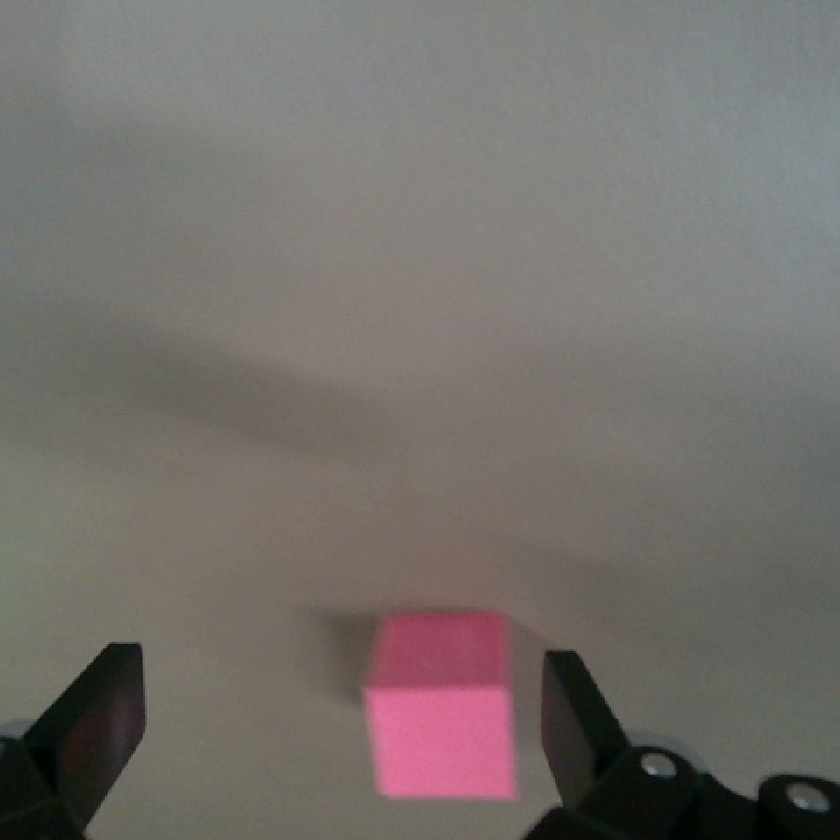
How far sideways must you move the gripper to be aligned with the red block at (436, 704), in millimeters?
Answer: 31 millimeters to the right or so.
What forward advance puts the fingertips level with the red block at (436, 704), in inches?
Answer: Estimated 4.5 inches.
